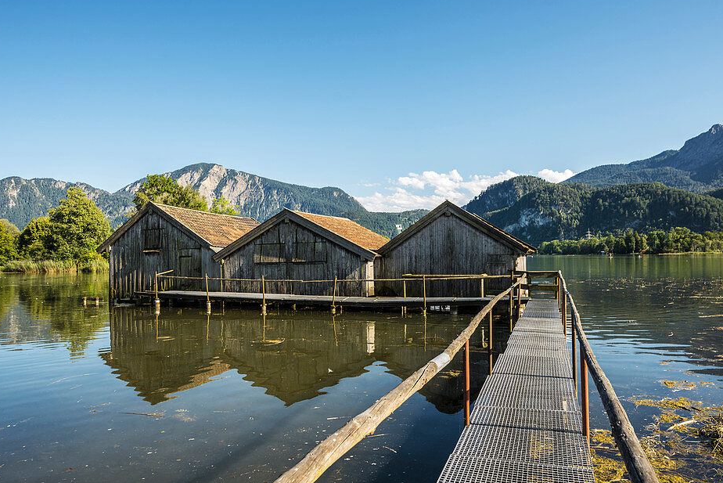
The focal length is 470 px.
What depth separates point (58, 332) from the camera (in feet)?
65.4

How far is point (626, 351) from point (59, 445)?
54.7ft

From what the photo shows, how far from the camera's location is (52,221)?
230 ft

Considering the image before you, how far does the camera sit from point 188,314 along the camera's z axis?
26.3m

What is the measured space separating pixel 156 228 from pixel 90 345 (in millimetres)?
14600

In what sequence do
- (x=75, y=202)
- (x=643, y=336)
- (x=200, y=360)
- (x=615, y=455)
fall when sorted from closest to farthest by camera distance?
(x=615, y=455) < (x=200, y=360) < (x=643, y=336) < (x=75, y=202)

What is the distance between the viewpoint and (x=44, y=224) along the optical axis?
75804mm

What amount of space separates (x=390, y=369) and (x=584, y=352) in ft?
23.5

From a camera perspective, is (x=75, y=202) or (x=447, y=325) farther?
(x=75, y=202)

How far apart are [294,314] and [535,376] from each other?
17.8 m

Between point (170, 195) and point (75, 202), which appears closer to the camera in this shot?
point (170, 195)

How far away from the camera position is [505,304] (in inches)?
959

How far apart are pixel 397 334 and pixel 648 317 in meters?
14.7

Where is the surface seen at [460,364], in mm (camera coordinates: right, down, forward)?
(2969, 3700, 13953)

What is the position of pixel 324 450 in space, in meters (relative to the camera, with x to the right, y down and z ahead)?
(-0.28, 1.56, 3.45)

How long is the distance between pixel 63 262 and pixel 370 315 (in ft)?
206

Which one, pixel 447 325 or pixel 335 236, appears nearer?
pixel 447 325

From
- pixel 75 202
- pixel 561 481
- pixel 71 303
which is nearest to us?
pixel 561 481

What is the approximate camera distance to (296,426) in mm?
8633

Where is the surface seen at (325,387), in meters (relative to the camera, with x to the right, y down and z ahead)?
(-0.86, 3.56, 11.23)

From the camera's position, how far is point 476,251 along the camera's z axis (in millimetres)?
25168

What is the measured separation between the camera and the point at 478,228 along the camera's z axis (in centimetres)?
2506

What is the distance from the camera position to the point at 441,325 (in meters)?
20.8
